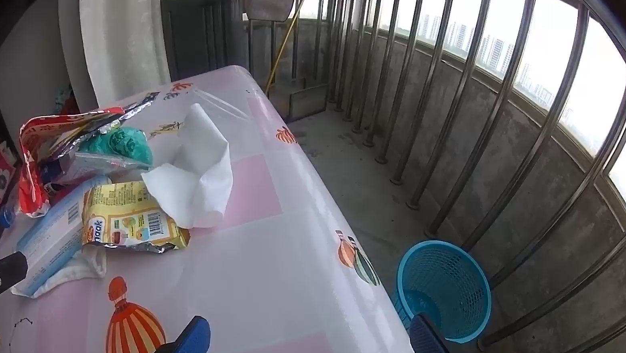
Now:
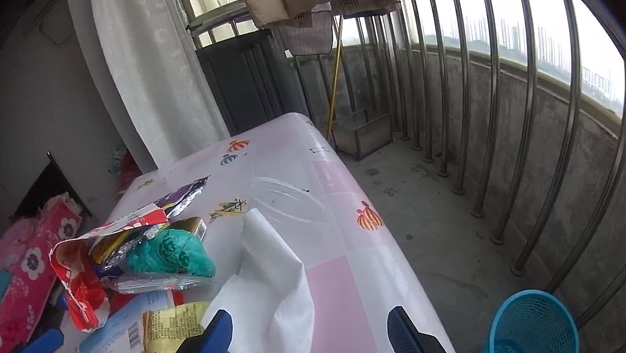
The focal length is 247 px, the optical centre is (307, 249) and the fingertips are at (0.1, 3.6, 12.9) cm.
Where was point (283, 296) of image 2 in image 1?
[209, 166]
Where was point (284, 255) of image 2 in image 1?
[214, 136]
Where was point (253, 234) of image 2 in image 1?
[191, 123]
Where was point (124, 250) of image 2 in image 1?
[77, 142]
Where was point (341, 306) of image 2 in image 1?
[254, 185]
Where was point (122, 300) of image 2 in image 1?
[65, 192]
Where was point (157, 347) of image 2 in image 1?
[96, 210]
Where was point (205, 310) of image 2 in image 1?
[141, 186]
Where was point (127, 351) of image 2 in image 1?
[64, 228]
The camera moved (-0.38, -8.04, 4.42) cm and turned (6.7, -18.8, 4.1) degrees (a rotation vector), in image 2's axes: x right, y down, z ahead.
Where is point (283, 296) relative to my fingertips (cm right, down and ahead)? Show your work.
Same point in image 1: (209, 166)
Lens distortion: too large to triangulate
Estimated depth ≈ 19.5 cm
Right of the camera = (x - centre x) · depth / focal length = (283 - 307) · 19.5 / 247 = -1.9 cm
Down from the camera = (y - centre y) · depth / focal length = (296 - 249) · 19.5 / 247 = 3.7 cm
From the fingertips = (right, down, depth) - fingertips = (-1.9, 3.7, 19.5) - (0.1, 3.6, 12.9) = (-2.0, 0.1, 6.6) cm
Would closing now pinch that exact spot? no
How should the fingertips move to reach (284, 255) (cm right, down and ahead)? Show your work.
Same point in image 1: (214, 136)
Lens distortion: too large to triangulate
Estimated depth ≈ 18.4 cm
Right of the camera = (x - centre x) · depth / focal length = (284 - 307) · 18.4 / 247 = -1.7 cm
Down from the camera = (y - centre y) · depth / focal length = (255 - 249) · 18.4 / 247 = 0.4 cm
From the fingertips = (right, down, depth) - fingertips = (-1.7, 0.4, 18.4) - (0.1, 3.6, 12.9) = (-1.8, -3.2, 5.5) cm
Would closing now pinch that exact spot? no
